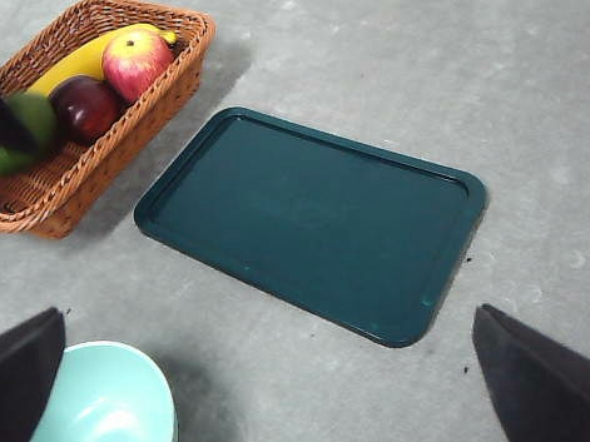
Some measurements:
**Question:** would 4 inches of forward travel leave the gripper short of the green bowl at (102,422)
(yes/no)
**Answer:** yes

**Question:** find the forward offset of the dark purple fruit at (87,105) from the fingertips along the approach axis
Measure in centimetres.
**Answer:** Around 41.1 centimetres forward.

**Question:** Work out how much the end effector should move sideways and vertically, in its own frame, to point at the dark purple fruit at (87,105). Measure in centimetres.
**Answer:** Shift 16.8 centimetres left and 4.6 centimetres down.

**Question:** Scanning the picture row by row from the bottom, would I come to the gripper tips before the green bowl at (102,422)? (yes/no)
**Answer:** No.

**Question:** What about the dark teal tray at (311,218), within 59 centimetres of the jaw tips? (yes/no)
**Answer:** yes

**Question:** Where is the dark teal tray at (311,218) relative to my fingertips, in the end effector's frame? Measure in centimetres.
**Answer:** You'd move 3.4 centimetres right, 11.9 centimetres down and 32.1 centimetres forward.

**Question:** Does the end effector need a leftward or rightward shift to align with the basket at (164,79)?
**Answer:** For the basket at (164,79), it's left.

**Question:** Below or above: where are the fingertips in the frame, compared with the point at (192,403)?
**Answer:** The fingertips appear above the point at (192,403) in the frame.

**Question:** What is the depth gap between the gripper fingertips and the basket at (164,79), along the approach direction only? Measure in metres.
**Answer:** Something like 0.418 metres.

